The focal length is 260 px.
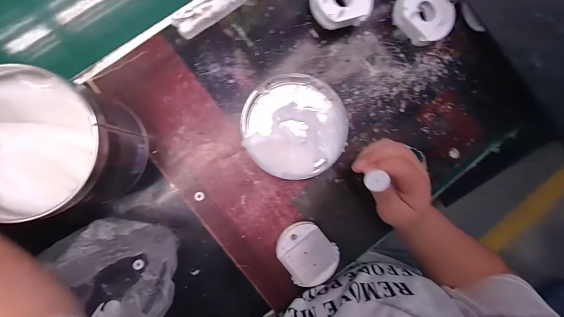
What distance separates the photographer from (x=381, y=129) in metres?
0.349

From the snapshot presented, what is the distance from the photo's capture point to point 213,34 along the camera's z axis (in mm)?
330

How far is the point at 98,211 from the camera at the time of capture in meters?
0.304

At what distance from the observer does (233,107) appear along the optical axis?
1.080 feet

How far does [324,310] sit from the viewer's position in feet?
0.905

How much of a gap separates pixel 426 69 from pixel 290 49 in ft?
0.598

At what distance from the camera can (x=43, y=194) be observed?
25.0 centimetres

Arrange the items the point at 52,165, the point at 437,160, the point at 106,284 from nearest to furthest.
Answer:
1. the point at 52,165
2. the point at 106,284
3. the point at 437,160

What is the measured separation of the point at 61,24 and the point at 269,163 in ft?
1.884

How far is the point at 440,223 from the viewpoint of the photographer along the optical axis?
30.1cm

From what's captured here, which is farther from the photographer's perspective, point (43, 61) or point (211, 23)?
point (43, 61)

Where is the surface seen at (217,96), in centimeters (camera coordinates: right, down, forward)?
(-8.0, -7.7, 32.8)

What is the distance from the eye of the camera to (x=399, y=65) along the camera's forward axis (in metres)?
0.352

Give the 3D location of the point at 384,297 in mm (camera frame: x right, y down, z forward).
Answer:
(105, 144, 270)

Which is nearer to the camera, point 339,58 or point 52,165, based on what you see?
point 52,165

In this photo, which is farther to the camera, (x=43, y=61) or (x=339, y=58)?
(x=43, y=61)

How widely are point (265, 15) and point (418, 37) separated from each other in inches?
7.63

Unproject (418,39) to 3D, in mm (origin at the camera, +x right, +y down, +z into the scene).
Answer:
(170, -148, 327)

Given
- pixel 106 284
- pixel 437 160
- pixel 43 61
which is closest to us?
pixel 106 284

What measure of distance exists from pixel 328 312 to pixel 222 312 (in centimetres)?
13.3

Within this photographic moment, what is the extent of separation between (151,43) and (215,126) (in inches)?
5.02

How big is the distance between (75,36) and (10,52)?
11.5 centimetres

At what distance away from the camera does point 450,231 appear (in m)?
0.310
